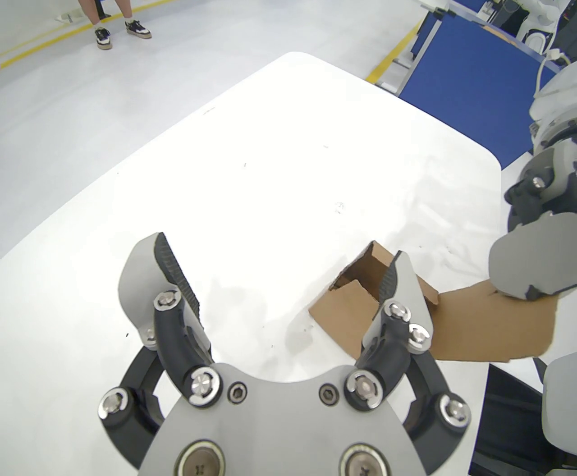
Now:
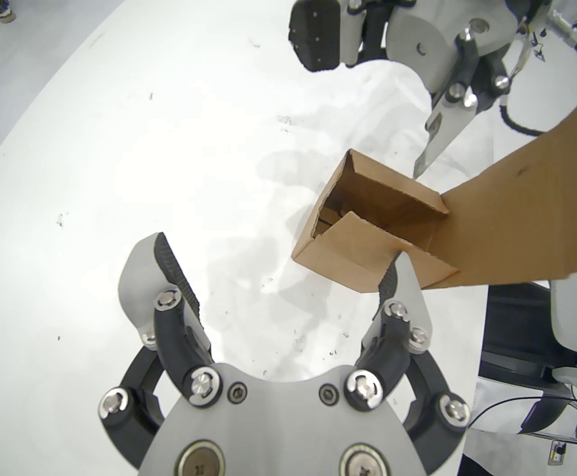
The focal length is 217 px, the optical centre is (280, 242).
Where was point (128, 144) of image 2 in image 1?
[221, 195]
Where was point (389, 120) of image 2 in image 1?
[417, 220]
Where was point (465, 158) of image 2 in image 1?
[476, 262]
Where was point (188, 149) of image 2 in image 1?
[265, 210]
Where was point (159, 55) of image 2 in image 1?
[255, 136]
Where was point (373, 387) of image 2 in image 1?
on the gripper
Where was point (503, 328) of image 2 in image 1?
[498, 428]
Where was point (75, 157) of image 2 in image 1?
[179, 194]
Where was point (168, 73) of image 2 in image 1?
[259, 151]
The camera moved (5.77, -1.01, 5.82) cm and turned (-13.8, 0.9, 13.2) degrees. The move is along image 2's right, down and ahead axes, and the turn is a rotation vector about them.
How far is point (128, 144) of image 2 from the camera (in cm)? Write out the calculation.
In image 1: (221, 195)
Lens distortion: too large to triangulate
Depth ≈ 23.5 cm
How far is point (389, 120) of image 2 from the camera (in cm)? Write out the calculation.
In image 1: (417, 220)
Lens distortion: small
Corrected for the turn = (417, 220) rotated by (13.8, -0.9, -13.2) degrees = (407, 132)
Disparity in x = 407 - 389 = 18 px
Pixels from centre = 407 - 280 = 127 px
Depth = (focal length × move right - pixels from centre × move ahead) / disparity = (217 × 5.77 - 127 × 5.82) / 18 = (1252.09 - 739.14) / 18 = 512.95 / 18 = 28.5 cm
